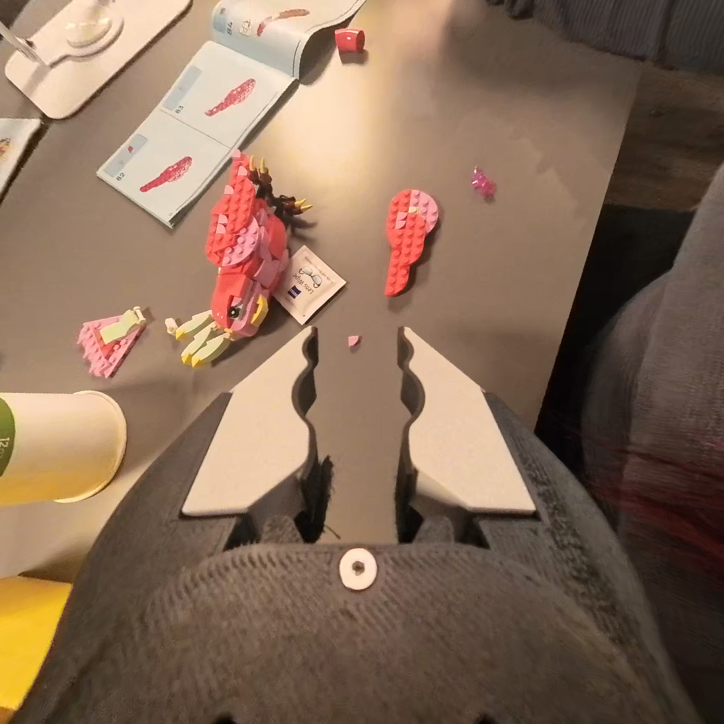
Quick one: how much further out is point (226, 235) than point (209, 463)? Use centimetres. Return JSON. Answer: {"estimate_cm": 14.8}
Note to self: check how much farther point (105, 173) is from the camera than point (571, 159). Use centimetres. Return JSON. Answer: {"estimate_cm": 7.4}
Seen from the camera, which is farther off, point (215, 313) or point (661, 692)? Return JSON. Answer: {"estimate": "point (215, 313)"}
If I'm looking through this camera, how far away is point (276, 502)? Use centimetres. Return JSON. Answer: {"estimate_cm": 6.5}
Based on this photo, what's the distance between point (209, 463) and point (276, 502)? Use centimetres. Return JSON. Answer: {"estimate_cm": 2.0}
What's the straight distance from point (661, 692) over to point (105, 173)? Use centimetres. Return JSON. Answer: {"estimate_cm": 48.0}
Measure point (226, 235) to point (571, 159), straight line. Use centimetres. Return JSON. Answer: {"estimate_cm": 27.6}
